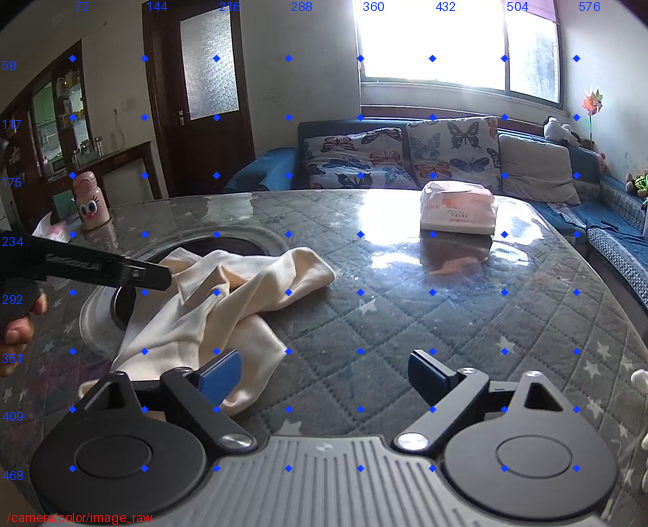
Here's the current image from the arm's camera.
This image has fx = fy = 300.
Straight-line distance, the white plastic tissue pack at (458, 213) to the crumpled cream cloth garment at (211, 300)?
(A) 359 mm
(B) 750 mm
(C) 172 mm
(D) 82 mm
(A) 359 mm
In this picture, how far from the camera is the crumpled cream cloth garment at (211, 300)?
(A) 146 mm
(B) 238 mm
(B) 238 mm
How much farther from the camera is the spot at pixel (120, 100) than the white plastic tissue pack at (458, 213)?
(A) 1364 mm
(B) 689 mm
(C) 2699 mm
(A) 1364 mm
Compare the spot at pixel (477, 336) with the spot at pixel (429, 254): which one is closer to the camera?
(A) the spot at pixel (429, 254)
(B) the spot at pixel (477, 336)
(B) the spot at pixel (477, 336)
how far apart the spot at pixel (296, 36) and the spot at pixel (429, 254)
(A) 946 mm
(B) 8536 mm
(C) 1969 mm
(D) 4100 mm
(C) 1969 mm
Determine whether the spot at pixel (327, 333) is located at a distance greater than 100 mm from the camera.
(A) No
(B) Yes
(B) Yes
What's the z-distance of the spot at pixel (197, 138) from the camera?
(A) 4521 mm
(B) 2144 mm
(B) 2144 mm
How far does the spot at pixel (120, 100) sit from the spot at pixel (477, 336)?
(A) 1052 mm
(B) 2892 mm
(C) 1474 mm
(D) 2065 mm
(B) 2892 mm
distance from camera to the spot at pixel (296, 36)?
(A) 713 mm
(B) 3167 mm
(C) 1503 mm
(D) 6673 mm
(C) 1503 mm
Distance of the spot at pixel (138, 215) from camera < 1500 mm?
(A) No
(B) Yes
(B) Yes
